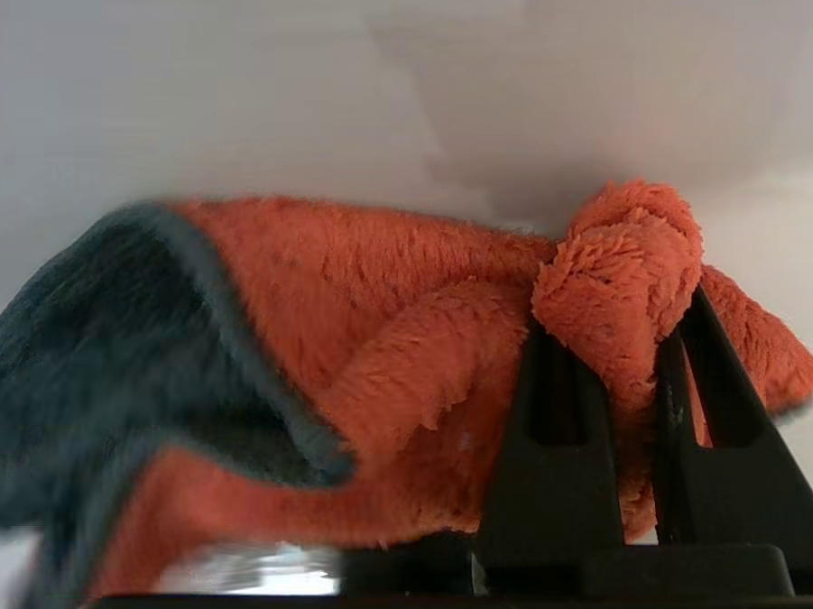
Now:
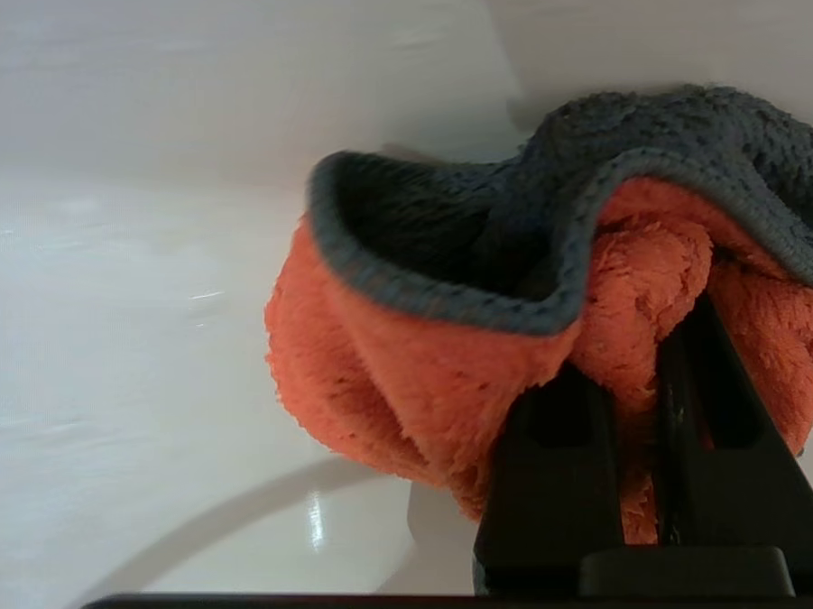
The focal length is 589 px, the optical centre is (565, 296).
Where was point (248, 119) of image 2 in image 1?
out of view
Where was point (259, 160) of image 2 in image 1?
out of view
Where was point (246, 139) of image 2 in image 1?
out of view
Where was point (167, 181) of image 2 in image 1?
out of view
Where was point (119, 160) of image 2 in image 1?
out of view
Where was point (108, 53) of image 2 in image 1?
out of view
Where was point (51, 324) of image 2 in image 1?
out of view
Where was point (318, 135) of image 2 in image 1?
out of view
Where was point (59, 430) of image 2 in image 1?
out of view
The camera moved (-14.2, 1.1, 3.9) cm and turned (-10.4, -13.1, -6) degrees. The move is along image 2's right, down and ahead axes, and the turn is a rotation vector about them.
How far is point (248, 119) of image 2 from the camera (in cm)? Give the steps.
Match in image 1: out of view, so can't triangulate
Depth by eye ≈ 11.8 cm
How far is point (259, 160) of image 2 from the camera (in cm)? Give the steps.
Match in image 1: out of view, so can't triangulate
Depth by eye ≈ 12.0 cm
